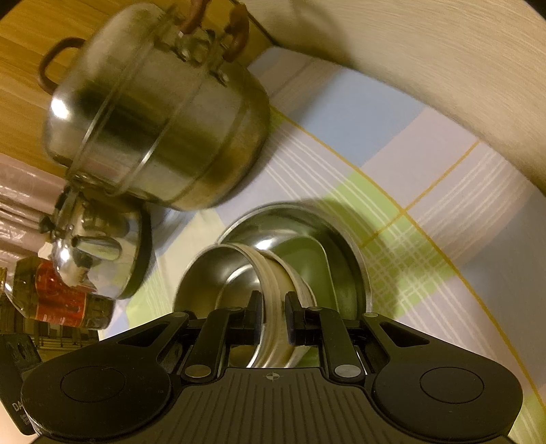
> How far from the camera would you say the small bowl at (218,273) is in millimeters?
The camera is 206 mm from the small bowl at (218,273).
> Of pixel (226,122) and pixel (440,337), which lies nearer to the camera?
It's pixel (440,337).
> please estimate depth for pixel (381,219)
Answer in millimeters.
231 mm from the camera.
> Guess how far pixel (193,240) is from the lens. Answer in millimeters.
Around 401 mm.
> which one is more distant pixel (192,51) or pixel (110,57)
Pixel (192,51) sits farther back.
> How much distance separates the camera from pixel (201,264) in millimeters?
About 196 mm from the camera.
